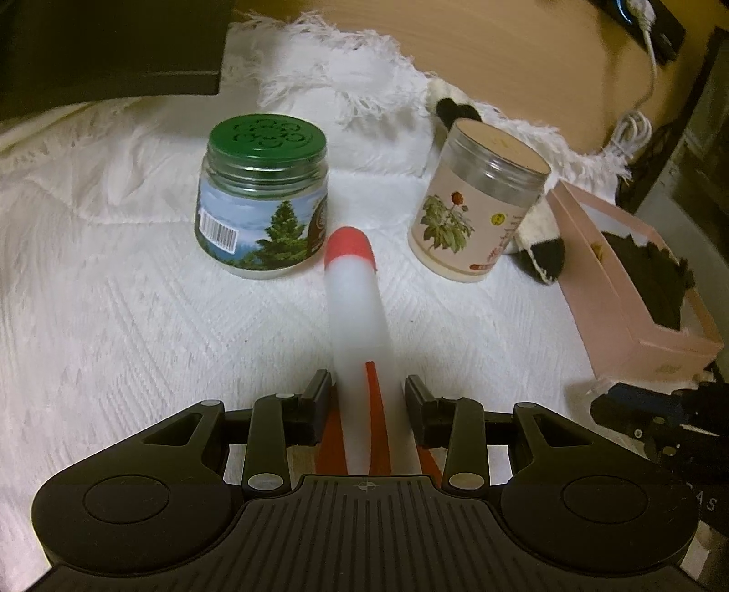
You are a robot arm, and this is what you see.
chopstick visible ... No.
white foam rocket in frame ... Yes.
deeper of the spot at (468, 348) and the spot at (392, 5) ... The spot at (392, 5).
